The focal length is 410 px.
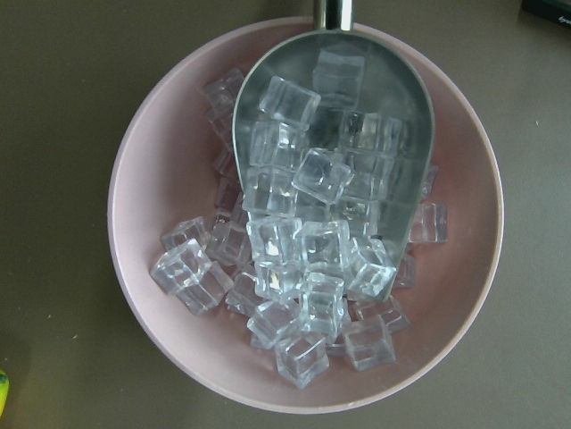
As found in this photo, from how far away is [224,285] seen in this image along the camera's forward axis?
9.78 inches

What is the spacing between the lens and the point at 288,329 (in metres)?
0.227

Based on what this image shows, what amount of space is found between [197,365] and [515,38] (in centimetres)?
31.2

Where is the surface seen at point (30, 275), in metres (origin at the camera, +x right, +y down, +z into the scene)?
(-0.188, 0.046, 0.303)

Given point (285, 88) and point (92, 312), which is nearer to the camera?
point (285, 88)

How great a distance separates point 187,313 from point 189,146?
101 millimetres

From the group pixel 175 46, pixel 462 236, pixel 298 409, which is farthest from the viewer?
pixel 175 46

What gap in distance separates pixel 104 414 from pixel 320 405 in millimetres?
187

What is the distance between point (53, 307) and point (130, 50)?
0.645 ft

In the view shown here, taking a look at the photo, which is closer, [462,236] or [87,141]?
[462,236]

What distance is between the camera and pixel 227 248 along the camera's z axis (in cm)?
24.4

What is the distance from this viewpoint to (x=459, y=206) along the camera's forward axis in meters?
0.239

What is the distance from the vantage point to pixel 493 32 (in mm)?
303

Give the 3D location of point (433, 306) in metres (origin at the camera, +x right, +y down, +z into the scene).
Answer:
(0.085, 0.054, 0.239)

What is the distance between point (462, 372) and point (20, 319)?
332 millimetres

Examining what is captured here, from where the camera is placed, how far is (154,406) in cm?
30.7

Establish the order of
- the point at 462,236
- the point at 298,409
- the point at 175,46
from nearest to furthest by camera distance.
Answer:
the point at 298,409 < the point at 462,236 < the point at 175,46

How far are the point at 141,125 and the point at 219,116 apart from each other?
0.051 m

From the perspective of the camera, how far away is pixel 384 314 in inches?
9.35

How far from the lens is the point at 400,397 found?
31.1cm

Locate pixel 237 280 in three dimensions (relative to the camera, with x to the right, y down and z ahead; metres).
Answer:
(-0.029, 0.040, 0.247)

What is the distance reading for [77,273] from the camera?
30.4 cm
